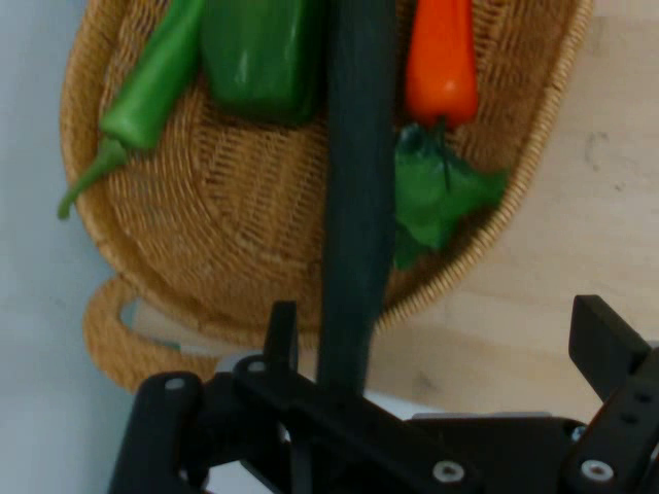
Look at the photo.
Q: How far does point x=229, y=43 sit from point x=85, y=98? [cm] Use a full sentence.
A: As the crow flies, point x=85, y=98 to point x=229, y=43 is 9.4 cm.
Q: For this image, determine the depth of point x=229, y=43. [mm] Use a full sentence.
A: The distance from the camera to point x=229, y=43 is 339 mm.
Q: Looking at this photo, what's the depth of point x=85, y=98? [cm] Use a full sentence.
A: Point x=85, y=98 appears at a camera distance of 36.5 cm.
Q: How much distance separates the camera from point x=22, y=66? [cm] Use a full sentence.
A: In camera coordinates, point x=22, y=66 has a depth of 42.7 cm.
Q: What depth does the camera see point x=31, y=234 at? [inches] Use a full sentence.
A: From the viewpoint of this photo, point x=31, y=234 is 17.1 in away.
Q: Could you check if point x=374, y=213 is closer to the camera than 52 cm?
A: yes
